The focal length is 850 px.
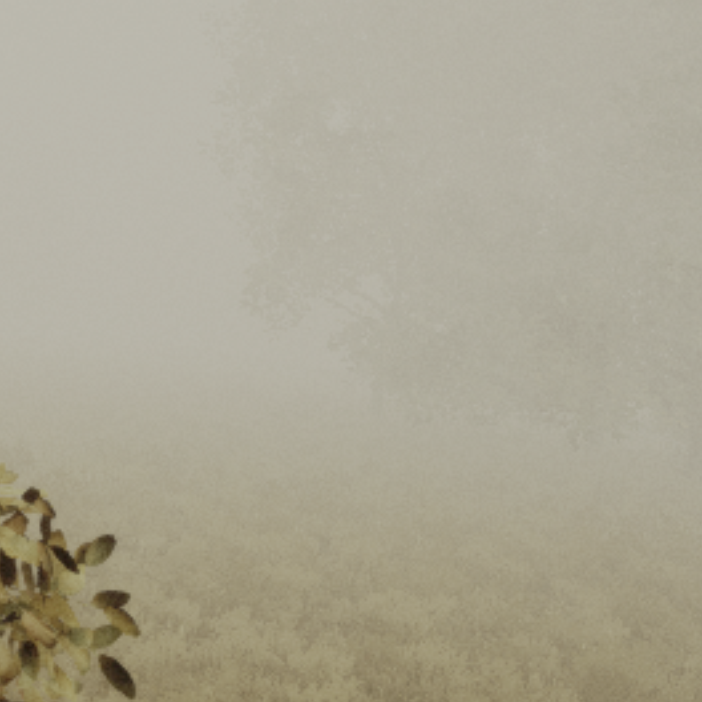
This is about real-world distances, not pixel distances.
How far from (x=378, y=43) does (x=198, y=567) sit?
840 inches

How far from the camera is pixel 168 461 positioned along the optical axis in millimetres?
16944

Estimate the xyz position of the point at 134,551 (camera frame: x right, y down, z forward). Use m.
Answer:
(-3.11, 2.86, 11.85)

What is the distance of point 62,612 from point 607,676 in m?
7.23

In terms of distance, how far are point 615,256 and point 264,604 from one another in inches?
723

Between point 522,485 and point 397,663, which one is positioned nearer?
point 397,663

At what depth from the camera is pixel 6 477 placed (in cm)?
311

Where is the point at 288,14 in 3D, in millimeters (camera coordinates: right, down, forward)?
(-2356, -12041, 30206)

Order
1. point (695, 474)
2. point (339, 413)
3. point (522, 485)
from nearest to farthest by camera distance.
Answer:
point (522, 485)
point (695, 474)
point (339, 413)

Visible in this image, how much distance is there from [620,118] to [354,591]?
1702 cm

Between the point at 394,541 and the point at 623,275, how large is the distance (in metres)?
14.7

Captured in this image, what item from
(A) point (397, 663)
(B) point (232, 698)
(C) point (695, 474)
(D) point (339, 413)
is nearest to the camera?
(B) point (232, 698)

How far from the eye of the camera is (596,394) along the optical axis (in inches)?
929

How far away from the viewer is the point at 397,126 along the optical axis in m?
29.9

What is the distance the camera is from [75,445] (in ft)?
59.5

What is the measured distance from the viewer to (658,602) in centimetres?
1149

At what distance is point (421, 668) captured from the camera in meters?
8.40

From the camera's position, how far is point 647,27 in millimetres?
24479

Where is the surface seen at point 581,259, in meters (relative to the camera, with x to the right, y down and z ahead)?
(6.42, -2.77, 27.27)

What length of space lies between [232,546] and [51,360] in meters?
31.8

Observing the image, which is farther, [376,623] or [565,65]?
[565,65]

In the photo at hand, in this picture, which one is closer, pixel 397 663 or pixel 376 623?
pixel 397 663
